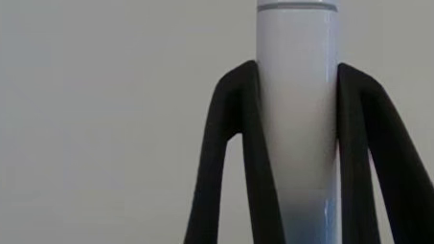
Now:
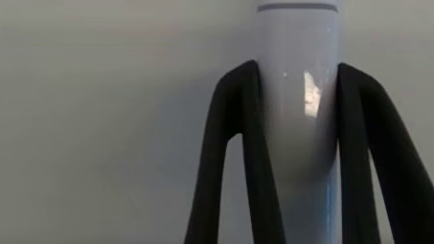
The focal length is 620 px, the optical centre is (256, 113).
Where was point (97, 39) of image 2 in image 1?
out of view
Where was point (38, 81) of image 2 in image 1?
out of view
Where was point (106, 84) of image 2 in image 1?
out of view
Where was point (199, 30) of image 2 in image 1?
out of view
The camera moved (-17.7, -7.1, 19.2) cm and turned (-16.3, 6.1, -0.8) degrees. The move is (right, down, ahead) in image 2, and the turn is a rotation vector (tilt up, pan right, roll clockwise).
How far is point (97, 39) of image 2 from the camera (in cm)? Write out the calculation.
Match in image 1: out of view, so can't triangulate
Estimated depth ≈ 14.0 cm
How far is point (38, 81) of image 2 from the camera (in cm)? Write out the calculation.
Match in image 1: out of view, so can't triangulate
Estimated depth ≈ 14.1 cm
